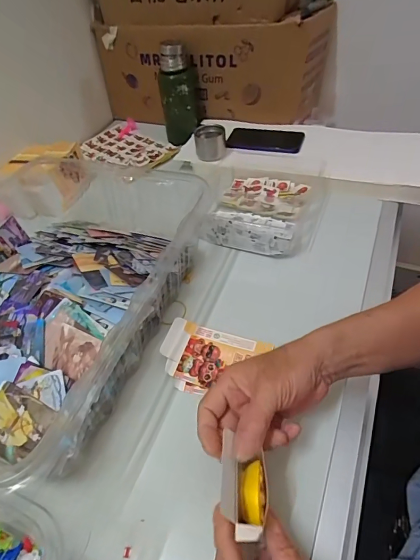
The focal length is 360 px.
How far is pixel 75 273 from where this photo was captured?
1.586ft

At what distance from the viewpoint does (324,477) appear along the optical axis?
1.277 feet

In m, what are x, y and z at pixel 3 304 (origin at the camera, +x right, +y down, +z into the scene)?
(-0.281, 0.034, 0.473)

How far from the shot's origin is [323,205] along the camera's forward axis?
675 millimetres

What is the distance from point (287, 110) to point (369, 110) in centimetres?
41.0

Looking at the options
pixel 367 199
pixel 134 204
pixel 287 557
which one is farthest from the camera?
pixel 367 199

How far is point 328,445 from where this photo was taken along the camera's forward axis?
40.7cm

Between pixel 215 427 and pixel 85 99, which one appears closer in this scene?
pixel 215 427

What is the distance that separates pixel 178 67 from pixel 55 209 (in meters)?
0.409

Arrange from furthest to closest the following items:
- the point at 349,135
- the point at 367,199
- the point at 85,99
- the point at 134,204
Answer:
the point at 85,99 → the point at 349,135 → the point at 367,199 → the point at 134,204

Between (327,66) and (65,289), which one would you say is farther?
(327,66)

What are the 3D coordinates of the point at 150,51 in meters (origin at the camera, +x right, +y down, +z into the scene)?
(-0.147, -0.551, 0.869)

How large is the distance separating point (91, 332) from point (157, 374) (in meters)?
0.102

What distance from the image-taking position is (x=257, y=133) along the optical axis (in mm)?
842

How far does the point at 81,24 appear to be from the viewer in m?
0.839

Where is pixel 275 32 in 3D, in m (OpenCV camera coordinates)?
(0.136, -0.525, 0.782)

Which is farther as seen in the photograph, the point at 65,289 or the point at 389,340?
the point at 65,289

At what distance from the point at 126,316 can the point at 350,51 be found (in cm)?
105.2

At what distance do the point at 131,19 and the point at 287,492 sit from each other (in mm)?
1023

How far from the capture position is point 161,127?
3.287 ft

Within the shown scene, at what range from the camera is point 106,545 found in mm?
343

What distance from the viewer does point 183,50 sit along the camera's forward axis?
0.782 meters

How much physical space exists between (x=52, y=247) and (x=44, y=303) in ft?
0.497
